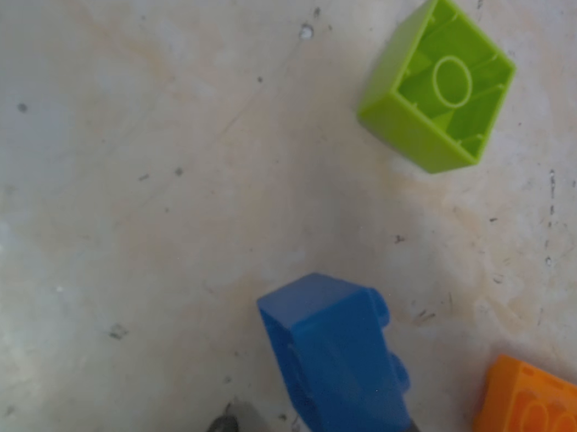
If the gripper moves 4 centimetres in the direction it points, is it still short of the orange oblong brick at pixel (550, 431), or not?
No
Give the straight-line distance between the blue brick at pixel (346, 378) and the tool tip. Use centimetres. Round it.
About 3 centimetres
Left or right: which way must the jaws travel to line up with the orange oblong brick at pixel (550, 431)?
Right
